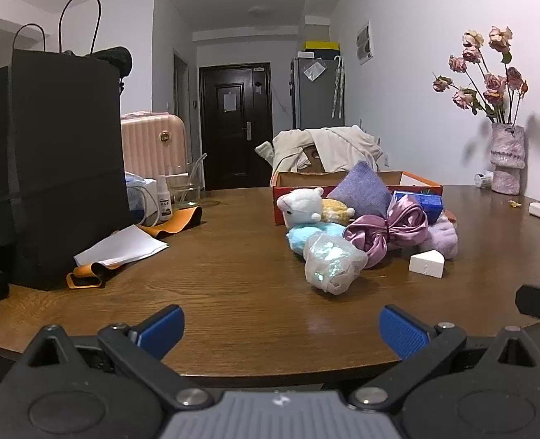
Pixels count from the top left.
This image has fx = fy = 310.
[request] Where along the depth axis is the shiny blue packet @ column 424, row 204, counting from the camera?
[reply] about 38.9 centimeters
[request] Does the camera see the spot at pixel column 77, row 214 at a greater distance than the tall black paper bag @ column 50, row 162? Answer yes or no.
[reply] yes
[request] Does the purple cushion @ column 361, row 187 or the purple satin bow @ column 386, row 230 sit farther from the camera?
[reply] the purple cushion
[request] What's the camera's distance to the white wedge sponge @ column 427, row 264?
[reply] about 33.1 centimeters
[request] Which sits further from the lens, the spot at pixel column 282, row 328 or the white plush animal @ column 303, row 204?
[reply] the white plush animal @ column 303, row 204
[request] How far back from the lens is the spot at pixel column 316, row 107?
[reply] about 320.3 centimeters
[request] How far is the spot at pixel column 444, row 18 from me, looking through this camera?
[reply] about 109.4 centimeters
